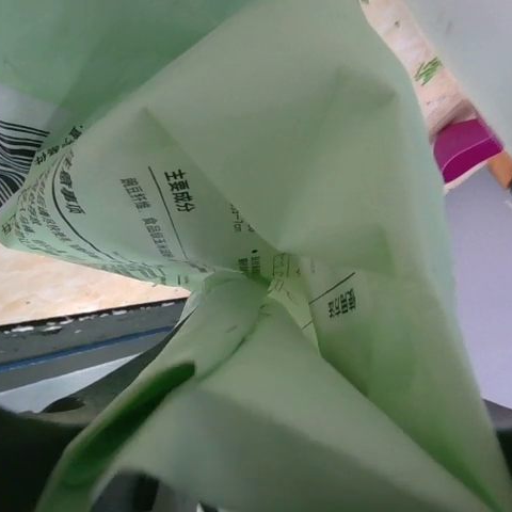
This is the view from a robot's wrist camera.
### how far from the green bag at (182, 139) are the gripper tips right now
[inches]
2.8 inches.

